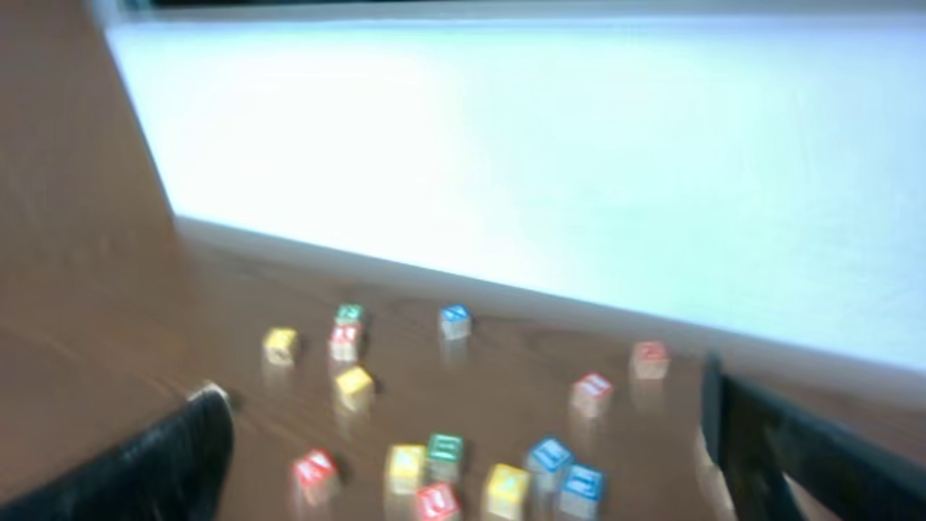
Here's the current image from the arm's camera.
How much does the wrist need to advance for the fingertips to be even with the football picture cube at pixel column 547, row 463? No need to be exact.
229 mm

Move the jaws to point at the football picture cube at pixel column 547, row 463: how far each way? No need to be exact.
Right 77 mm, down 266 mm

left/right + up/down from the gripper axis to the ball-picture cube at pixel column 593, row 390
Right 137 mm, down 252 mm

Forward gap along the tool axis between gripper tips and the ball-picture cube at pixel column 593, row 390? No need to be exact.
312 mm

